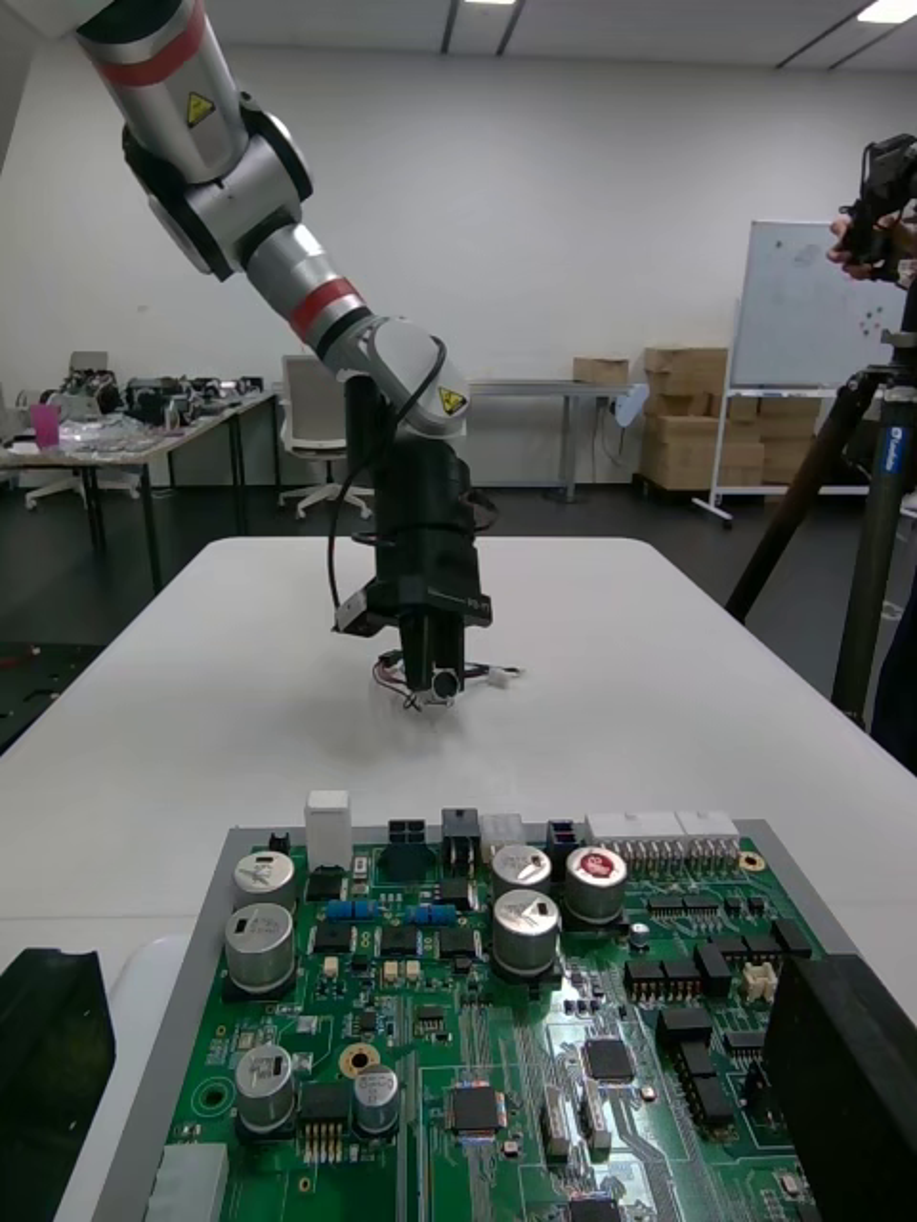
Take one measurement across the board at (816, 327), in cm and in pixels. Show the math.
Real span ≈ 84.0 cm
Edge pixels: (814, 386), (822, 224)
Span in pixels = √((822 − 814)² + (386 − 224)²) = 162 px
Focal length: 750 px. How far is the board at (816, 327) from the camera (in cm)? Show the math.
Distance from the camera = focal length × real span / span in pixels = 750 × 84.0 / 162 = 388.9 cm
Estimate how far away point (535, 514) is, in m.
4.670
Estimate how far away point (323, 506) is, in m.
4.735
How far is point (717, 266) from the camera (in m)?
4.733
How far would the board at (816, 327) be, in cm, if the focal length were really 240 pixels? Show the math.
Distance from the camera = focal length × real span / span in pixels = 240 × 84.0 / 162 = 124.4 cm
